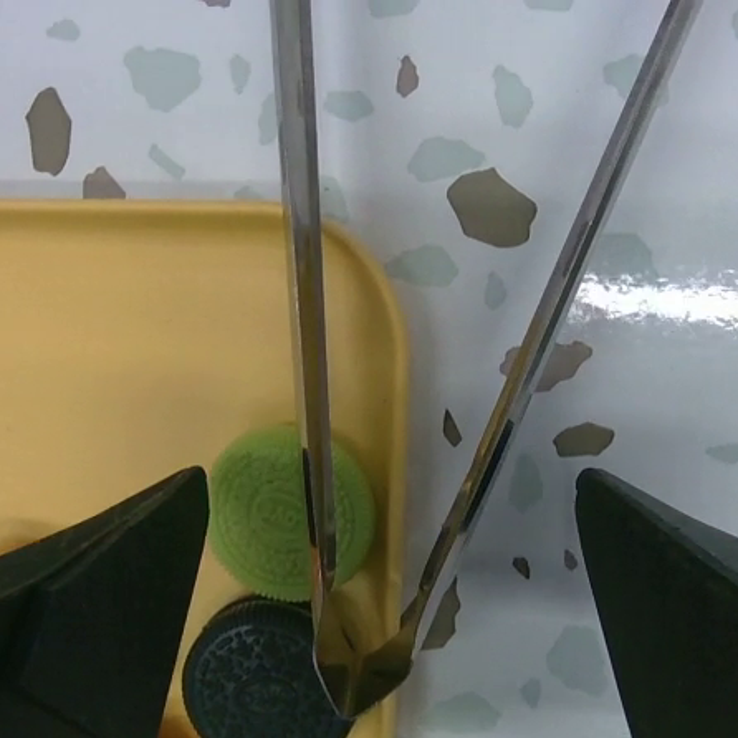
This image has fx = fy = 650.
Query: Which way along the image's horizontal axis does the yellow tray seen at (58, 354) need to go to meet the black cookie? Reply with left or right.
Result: right
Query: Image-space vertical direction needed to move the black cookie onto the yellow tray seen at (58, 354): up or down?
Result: up
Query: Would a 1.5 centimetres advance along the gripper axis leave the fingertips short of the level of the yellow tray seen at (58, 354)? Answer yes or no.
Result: Yes
